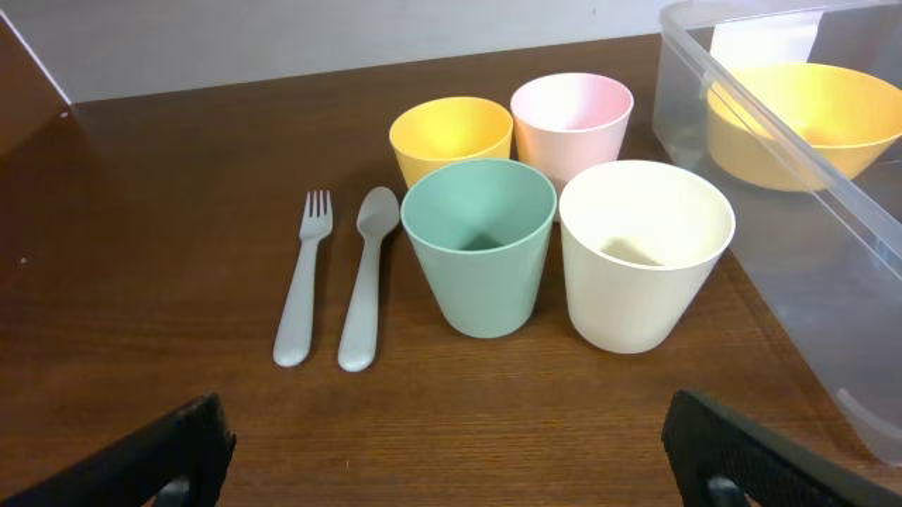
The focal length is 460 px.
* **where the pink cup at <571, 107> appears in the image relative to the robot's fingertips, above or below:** Above.
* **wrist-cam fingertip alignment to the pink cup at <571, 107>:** 8 centimetres to the right; 2 centimetres up.
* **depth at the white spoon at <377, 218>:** 35 centimetres.
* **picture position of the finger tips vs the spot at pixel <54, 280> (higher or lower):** Lower.
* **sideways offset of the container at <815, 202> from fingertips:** 16 centimetres to the right.
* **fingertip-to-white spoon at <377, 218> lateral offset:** 6 centimetres to the left.
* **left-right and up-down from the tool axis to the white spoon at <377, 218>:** 6 centimetres to the left; 6 centimetres down.
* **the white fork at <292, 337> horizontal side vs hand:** Left.
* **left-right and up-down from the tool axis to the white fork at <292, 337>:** 10 centimetres to the left; 10 centimetres down.
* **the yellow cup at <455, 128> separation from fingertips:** 25 centimetres.
